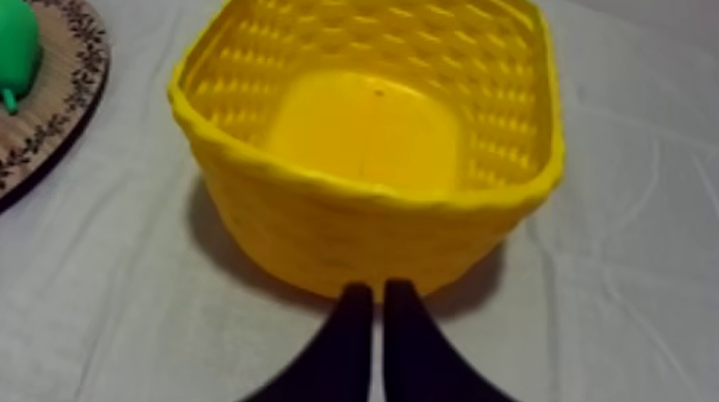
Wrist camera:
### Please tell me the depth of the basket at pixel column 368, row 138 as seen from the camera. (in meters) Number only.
0.381

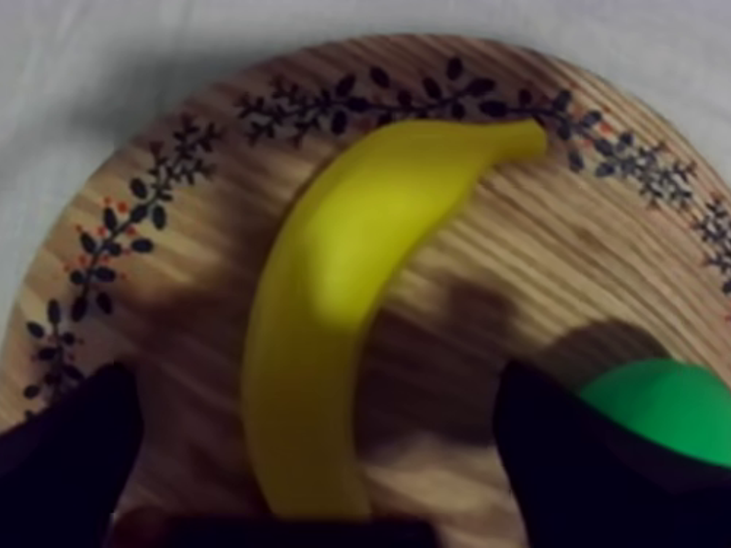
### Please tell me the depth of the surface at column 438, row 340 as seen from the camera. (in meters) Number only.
0.175

